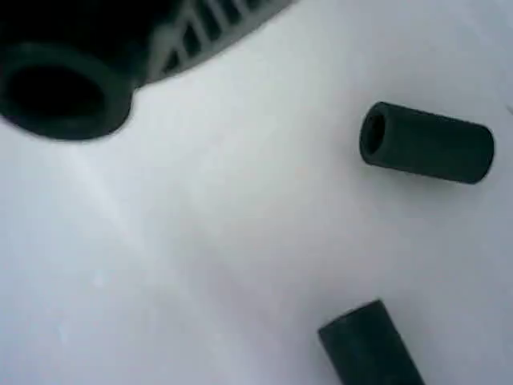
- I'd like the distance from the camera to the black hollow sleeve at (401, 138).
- Close to 10.5 centimeters.
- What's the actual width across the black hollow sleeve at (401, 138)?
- I'd estimate 1.8 centimeters.
